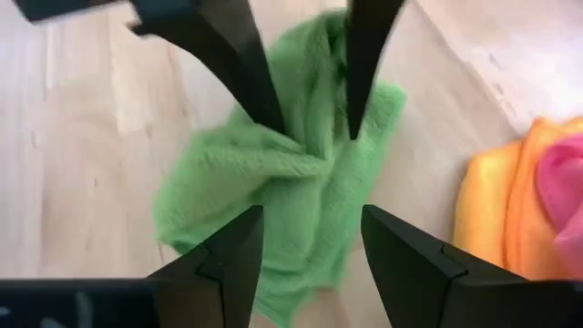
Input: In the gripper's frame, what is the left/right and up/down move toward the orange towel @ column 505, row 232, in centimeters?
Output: It's 8.9 cm right and 2.2 cm down.
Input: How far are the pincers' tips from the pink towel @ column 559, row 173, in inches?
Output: Something like 5.2 in.
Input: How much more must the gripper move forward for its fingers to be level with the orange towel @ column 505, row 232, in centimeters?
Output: The orange towel @ column 505, row 232: 2.1 cm.
